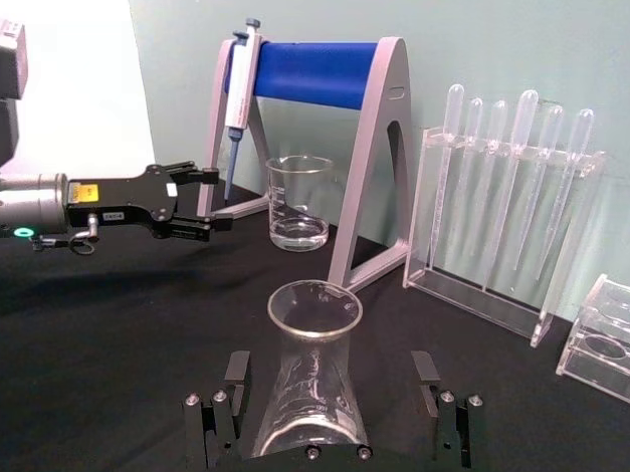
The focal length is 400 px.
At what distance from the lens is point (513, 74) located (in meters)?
0.393

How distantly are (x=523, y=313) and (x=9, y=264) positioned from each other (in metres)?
0.632

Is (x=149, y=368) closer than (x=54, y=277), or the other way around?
(x=149, y=368)

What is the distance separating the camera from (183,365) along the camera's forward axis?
13.92 inches

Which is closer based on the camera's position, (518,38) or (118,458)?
(118,458)

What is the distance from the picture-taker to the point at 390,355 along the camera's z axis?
1.225ft

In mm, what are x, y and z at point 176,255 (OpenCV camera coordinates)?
(-188, 27, 534)

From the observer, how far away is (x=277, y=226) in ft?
1.797

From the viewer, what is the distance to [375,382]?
1.129ft

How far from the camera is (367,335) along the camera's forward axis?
398 millimetres

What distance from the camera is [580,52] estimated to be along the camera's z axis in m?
0.349

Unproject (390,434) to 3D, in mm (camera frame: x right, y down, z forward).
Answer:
(57, 151, 298)

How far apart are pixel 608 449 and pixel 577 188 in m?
0.218

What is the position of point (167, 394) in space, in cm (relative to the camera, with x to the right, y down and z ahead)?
(-12.2, 13.1, 32.3)

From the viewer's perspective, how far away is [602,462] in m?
0.280

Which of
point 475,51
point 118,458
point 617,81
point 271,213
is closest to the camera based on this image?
point 118,458

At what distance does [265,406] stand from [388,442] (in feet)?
0.322

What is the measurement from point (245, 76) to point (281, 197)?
16.0cm

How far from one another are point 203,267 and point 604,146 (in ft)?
1.473

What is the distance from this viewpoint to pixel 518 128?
13.82 inches

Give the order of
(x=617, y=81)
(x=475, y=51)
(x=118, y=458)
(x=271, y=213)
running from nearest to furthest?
(x=118, y=458) → (x=617, y=81) → (x=475, y=51) → (x=271, y=213)

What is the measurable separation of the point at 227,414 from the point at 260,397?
0.207 meters

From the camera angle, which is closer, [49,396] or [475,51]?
[49,396]
